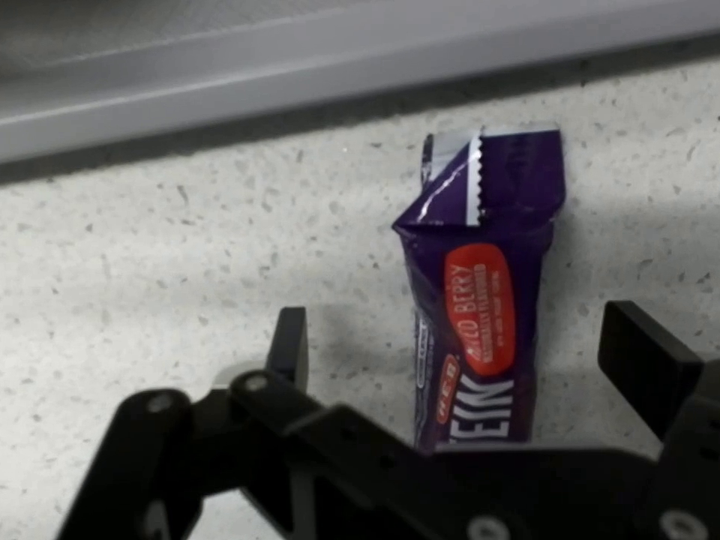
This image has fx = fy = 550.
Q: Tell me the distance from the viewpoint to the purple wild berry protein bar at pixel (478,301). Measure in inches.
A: 5.8
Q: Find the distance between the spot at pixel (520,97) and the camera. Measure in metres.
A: 0.151
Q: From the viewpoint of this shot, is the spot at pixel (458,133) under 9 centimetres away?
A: no
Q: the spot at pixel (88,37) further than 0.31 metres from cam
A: no
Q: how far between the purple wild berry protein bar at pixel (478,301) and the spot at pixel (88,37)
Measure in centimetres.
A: 12.2
